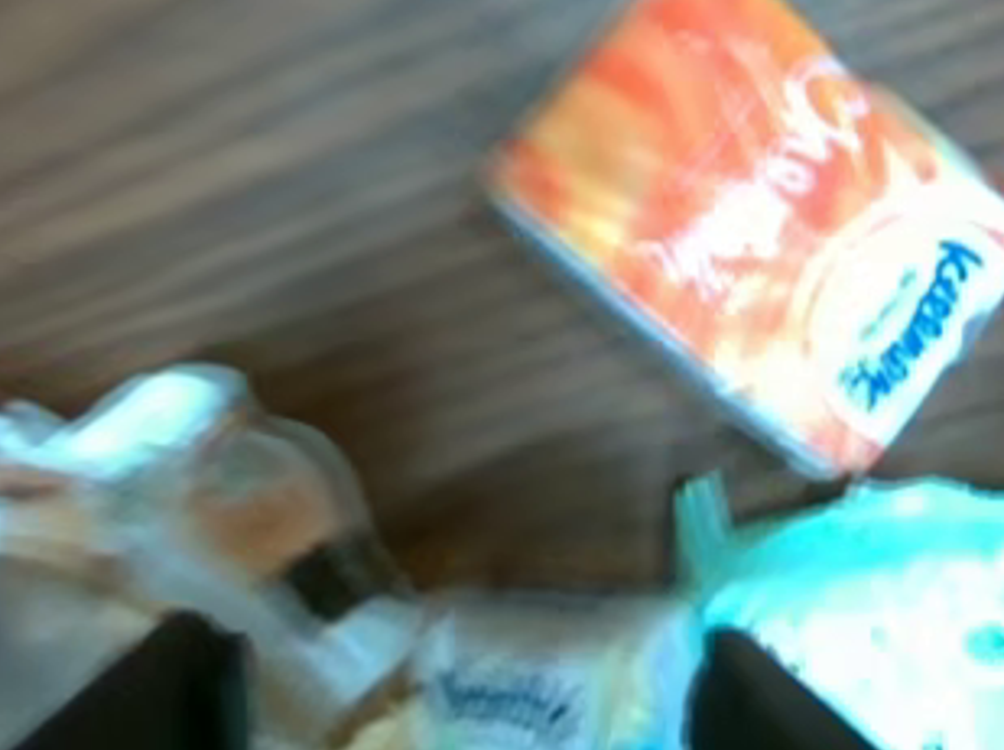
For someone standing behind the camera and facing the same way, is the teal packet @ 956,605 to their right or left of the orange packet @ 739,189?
Right.
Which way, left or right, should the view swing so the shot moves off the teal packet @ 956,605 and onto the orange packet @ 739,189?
Left.
